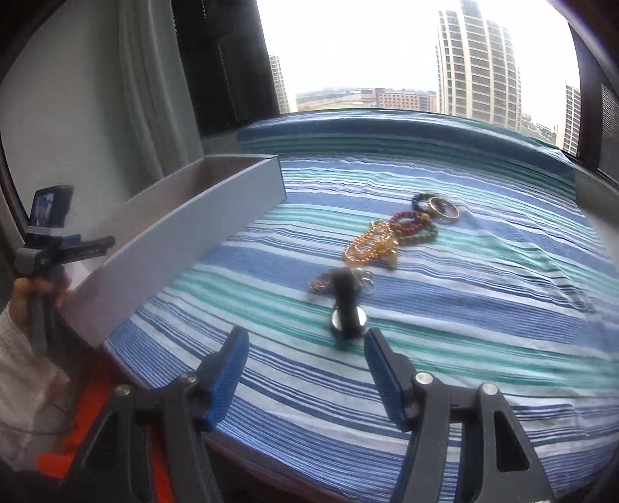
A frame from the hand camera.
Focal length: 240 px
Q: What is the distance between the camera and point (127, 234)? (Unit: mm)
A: 484 millimetres
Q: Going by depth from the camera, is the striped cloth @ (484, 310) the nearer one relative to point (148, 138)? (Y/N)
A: Y
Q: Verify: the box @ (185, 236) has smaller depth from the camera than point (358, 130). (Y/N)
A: Y
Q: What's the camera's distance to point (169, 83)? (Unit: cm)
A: 59.4 centimetres
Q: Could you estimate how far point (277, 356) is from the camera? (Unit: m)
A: 0.234 metres
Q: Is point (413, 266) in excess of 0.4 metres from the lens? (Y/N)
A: N
